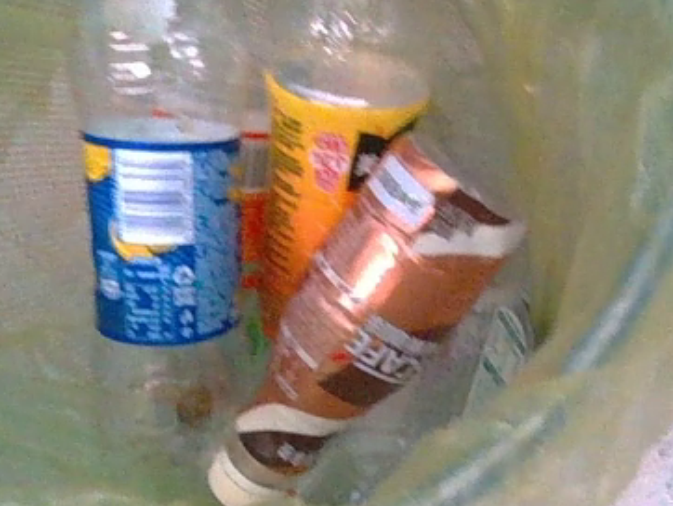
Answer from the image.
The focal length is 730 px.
Measured in 3D, the distance from pixel (43,367) to the blue-labelled bottle at (158,175) is 4 in.
From the lens, the blue-labelled bottle at (158,175) is about 10 in away.
Along the camera's viewing axis, pixel (473,473) is 5 in out.
The distance from pixel (473,473) to pixel (493,205) is 5 in.
